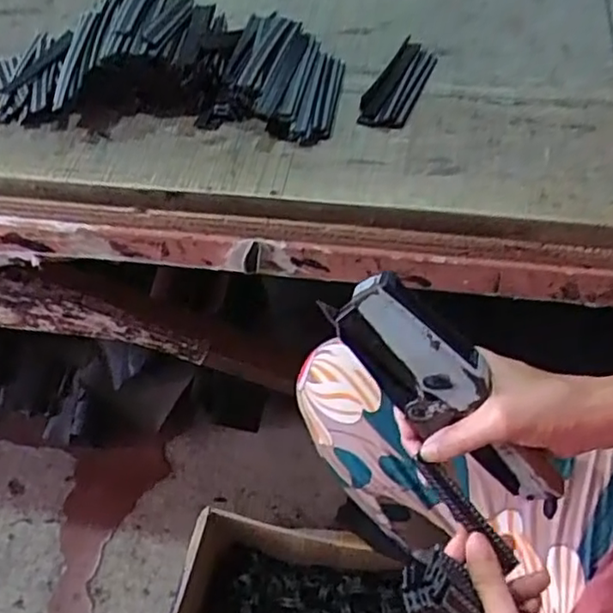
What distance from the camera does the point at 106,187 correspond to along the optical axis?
499mm

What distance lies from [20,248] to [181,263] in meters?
0.146

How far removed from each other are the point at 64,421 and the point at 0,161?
858 mm

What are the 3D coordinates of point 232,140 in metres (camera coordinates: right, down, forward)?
(-0.059, -0.133, 0.523)

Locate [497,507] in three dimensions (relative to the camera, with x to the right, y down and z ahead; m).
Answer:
(0.153, 0.161, 0.524)

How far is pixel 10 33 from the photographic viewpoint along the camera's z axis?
63.8 cm

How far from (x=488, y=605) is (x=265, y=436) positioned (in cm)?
90.7

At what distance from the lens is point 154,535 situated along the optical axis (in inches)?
46.22

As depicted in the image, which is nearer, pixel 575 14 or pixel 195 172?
pixel 195 172

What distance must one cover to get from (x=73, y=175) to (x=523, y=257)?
34.3 centimetres

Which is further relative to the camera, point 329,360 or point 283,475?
point 283,475

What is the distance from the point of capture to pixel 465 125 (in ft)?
1.698

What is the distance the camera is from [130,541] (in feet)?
3.814

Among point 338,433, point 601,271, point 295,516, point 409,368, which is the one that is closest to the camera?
point 409,368

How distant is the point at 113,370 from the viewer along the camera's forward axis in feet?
3.945

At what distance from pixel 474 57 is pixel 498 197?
0.578ft

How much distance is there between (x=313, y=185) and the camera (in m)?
0.481

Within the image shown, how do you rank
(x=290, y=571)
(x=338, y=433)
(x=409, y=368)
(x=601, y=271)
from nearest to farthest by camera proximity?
(x=409, y=368), (x=601, y=271), (x=338, y=433), (x=290, y=571)

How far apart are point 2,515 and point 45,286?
2.631 feet

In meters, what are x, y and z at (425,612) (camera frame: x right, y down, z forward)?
(0.067, 0.171, 0.366)

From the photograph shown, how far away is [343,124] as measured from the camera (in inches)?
20.73

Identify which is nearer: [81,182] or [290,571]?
[81,182]

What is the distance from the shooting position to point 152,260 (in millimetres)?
546
